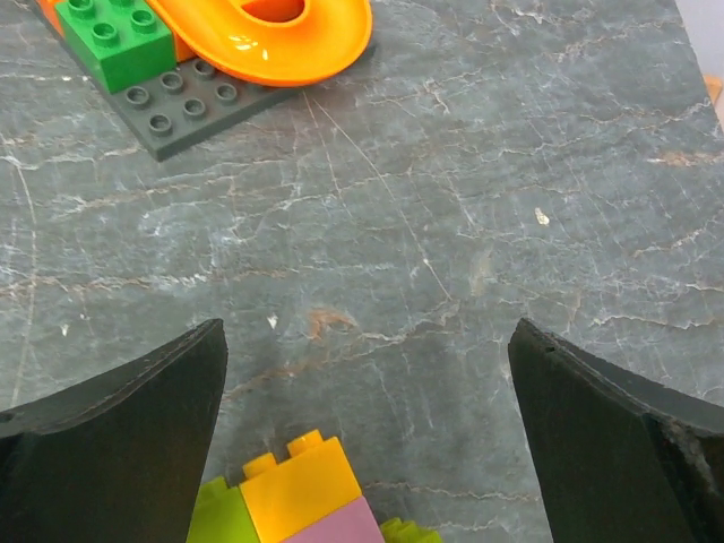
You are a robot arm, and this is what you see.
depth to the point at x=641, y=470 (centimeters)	7.5
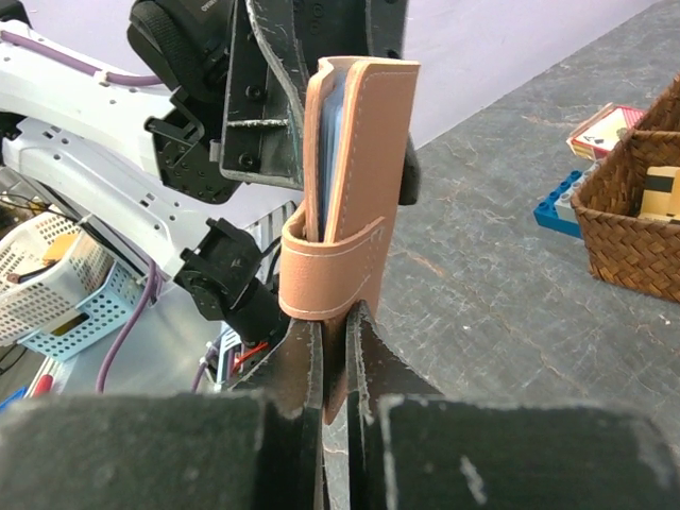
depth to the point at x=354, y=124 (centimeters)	10.5
